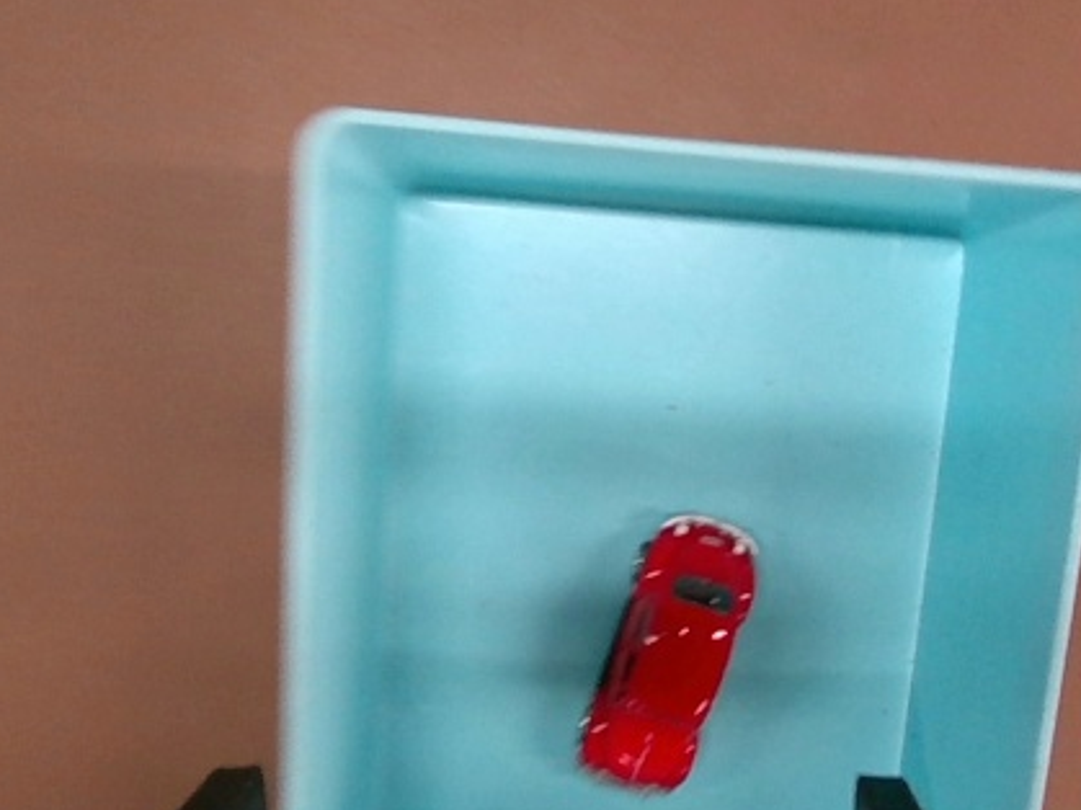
the red beetle toy at pixel x=674, y=653 est. width: 4 centimeters
the red beetle toy at pixel x=674, y=653 len: 11 centimeters
the red beetle toy at pixel x=674, y=653 distance to camera: 35 centimeters
real distance the red beetle toy at pixel x=674, y=653 to the blue box at pixel x=705, y=166: 17 centimeters
